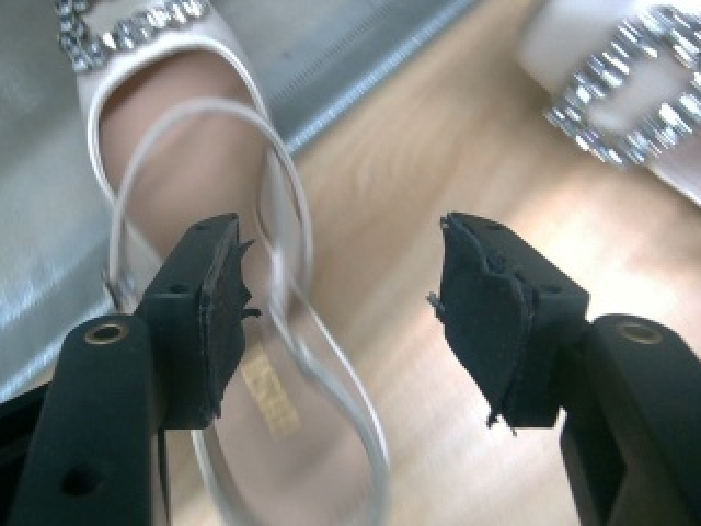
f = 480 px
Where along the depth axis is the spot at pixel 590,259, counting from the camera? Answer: 213 mm
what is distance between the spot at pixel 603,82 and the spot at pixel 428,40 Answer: 85 mm
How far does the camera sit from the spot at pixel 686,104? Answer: 164 mm
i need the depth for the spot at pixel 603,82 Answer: 171 mm
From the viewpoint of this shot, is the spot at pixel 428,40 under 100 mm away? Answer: no
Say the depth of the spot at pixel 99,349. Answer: 67 mm
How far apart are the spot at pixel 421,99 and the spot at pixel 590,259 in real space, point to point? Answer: 102 mm
